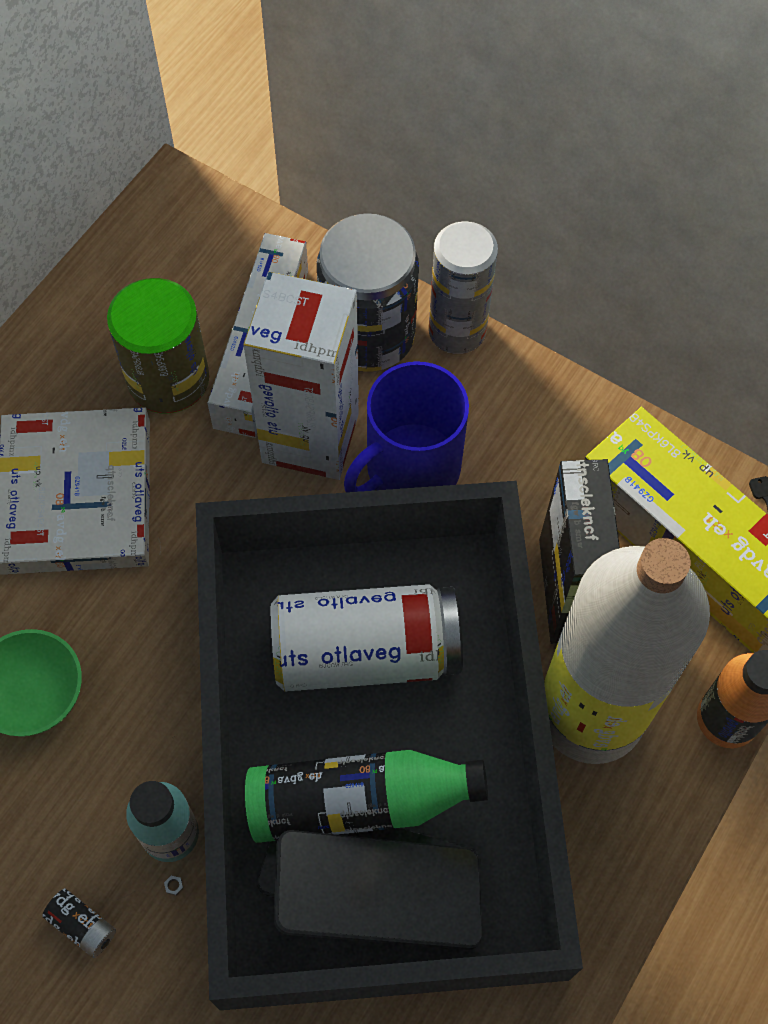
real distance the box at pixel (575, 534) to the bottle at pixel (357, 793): 0.25 m
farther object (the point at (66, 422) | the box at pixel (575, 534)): the point at (66, 422)
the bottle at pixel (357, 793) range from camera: 1.02 m
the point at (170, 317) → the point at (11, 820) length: 0.42 m
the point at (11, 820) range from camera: 1.08 m
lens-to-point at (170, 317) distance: 1.15 m
